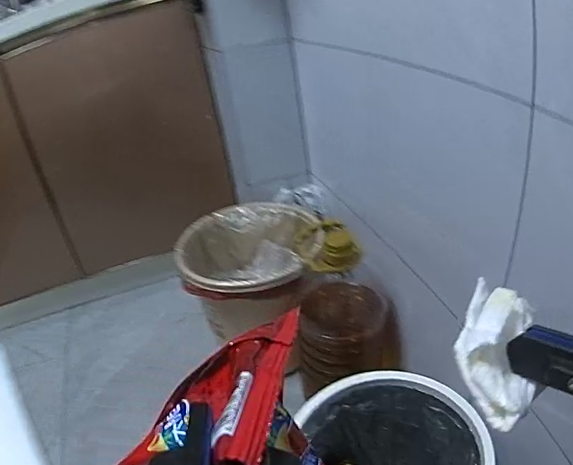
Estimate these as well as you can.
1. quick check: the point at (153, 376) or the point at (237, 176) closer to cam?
the point at (153, 376)
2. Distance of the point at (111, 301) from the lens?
112.3 cm
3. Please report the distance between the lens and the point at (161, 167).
102.5 cm
